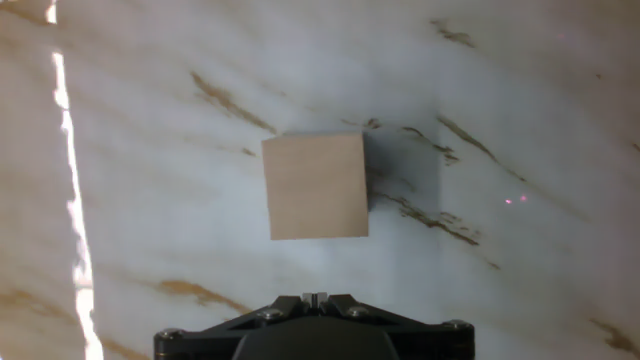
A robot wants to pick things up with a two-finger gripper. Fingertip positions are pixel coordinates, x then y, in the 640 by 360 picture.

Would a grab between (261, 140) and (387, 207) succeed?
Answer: Yes

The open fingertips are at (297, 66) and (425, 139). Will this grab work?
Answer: No

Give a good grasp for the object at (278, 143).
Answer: [[259, 181], [384, 178]]

